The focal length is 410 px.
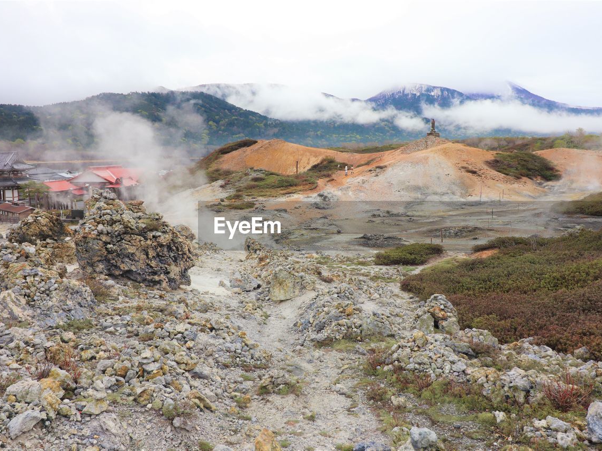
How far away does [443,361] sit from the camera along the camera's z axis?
8.52m

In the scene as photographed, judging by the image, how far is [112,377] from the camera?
672cm

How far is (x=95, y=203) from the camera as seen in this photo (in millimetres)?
14452

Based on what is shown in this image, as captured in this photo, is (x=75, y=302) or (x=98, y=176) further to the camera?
(x=98, y=176)

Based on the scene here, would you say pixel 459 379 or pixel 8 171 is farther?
pixel 8 171

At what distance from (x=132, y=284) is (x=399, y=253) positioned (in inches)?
671

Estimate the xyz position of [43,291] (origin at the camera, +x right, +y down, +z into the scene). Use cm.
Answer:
(-601, 155, 951)

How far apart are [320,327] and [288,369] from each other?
8.76ft

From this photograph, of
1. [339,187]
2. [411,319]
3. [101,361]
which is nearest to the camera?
[101,361]

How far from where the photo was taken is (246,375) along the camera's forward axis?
882cm

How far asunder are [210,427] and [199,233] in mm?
29402

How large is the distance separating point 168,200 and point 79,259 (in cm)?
4162

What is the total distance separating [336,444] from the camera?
6.37 m

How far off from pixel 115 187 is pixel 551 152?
67.3m

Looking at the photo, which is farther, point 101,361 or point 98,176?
point 98,176

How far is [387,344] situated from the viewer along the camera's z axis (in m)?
10.9

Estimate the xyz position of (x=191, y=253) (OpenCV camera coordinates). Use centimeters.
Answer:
(-443, 114, 1655)

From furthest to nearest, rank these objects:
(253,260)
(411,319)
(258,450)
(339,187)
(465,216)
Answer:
(339,187)
(465,216)
(253,260)
(411,319)
(258,450)

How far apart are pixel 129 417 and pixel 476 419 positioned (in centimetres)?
559

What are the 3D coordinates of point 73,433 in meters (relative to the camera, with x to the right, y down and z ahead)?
(-2.97, 2.72, 5.31)

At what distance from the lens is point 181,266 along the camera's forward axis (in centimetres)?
1522

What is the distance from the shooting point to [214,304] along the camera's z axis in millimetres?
13818

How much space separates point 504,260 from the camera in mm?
20597
